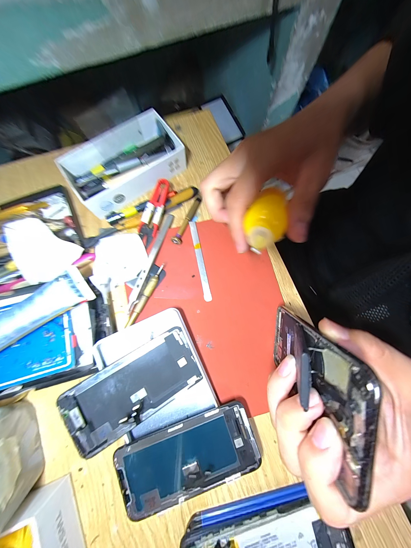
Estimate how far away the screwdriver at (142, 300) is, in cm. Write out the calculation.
Edge pixels: (163, 264), (127, 327)
True size parallel to the image plane ≈ 9.2 cm
Size in pixels = sqrt((163 - 127)^2 + (327 - 264)^2) = 73 px
Focal length ≈ 180 px
Depth = focal length * true size / size in pixels = 180 * 9.2 / 73 = 22.7 cm
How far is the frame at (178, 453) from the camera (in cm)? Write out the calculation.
Edge pixels: (120, 488), (253, 432)
True size parallel to the image plane ≈ 14.7 cm
Size in pixels = sqrt((253 - 120)^2 + (488 - 432)^2) = 144 px
Depth = focal length * true size / size in pixels = 180 * 14.7 / 144 = 18.4 cm
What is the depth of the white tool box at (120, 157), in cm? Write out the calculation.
Edge pixels: (73, 191), (175, 132)
True size parallel to the image plane ≈ 16.8 cm
Size in pixels = sqrt((175 - 73)^2 + (191 - 132)^2) = 118 px
Depth = focal length * true size / size in pixels = 180 * 16.8 / 118 = 25.6 cm
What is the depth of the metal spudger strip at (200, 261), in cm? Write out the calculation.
Edge pixels: (191, 221), (208, 302)
True size parallel to the image plane ≈ 11.1 cm
Size in pixels = sqrt((208 - 191)^2 + (302 - 221)^2) = 83 px
Depth = focal length * true size / size in pixels = 180 * 11.1 / 83 = 24.1 cm
